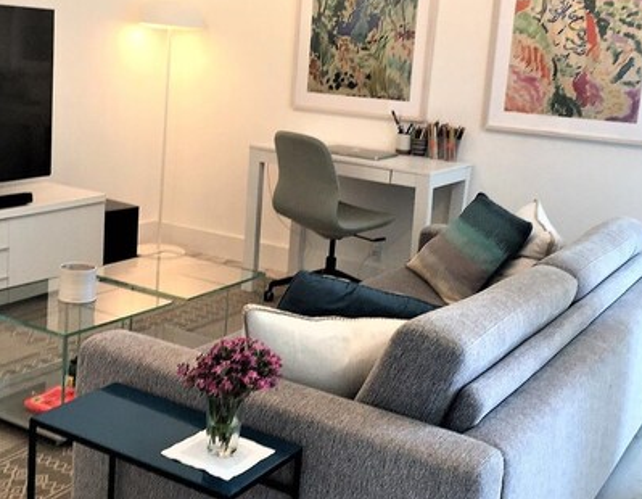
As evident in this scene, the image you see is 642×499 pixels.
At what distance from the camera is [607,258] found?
2.82 metres

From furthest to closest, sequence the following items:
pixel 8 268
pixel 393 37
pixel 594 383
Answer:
pixel 393 37, pixel 8 268, pixel 594 383

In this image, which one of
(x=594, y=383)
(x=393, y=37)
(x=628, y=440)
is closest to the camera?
(x=594, y=383)

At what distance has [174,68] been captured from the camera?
5.46 metres

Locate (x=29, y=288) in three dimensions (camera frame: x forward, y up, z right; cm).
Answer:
(315, -14, -102)

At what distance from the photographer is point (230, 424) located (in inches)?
67.9

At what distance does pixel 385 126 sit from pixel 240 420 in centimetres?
316

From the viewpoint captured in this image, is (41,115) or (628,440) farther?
(41,115)

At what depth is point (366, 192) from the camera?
16.3 ft

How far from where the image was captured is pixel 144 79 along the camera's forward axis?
17.6 ft

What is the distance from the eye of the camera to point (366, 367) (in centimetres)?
201

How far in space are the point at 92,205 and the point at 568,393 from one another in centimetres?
290

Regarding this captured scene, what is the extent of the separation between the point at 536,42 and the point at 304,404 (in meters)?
3.00

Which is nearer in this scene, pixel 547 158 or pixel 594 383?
pixel 594 383

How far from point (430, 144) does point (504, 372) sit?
280cm

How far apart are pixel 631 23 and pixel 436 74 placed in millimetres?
955

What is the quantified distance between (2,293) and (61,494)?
80cm

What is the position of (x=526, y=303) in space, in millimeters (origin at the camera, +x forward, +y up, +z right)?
(2188, -125, 480)

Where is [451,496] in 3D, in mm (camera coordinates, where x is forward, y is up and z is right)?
(1700, -446, 234)

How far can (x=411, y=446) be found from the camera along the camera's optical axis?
1.76 meters

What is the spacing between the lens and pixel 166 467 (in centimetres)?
170

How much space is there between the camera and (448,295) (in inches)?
129

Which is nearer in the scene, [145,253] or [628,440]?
[628,440]
